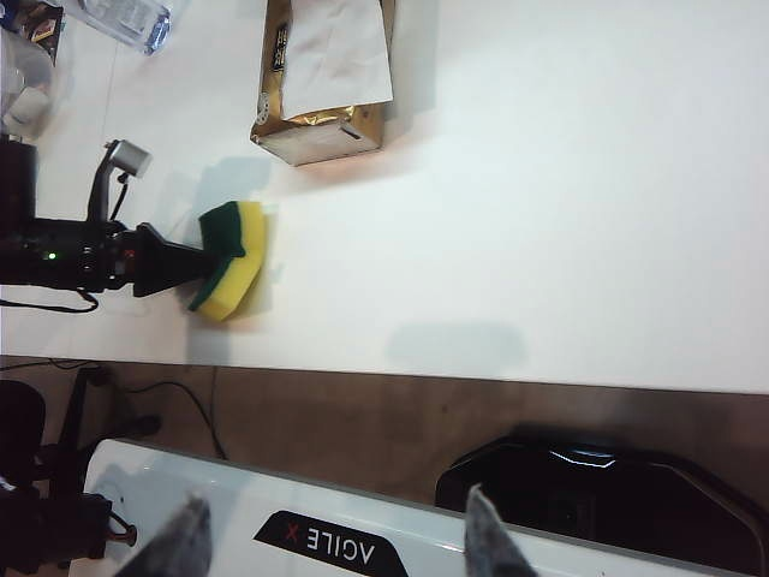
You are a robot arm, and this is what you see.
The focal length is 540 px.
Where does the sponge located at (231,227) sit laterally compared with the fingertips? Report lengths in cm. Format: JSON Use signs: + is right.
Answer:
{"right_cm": -14.4}
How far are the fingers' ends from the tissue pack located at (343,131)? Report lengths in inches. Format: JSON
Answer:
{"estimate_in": 13.8}
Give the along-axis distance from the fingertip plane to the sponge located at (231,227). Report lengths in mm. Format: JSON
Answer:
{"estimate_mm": 384}
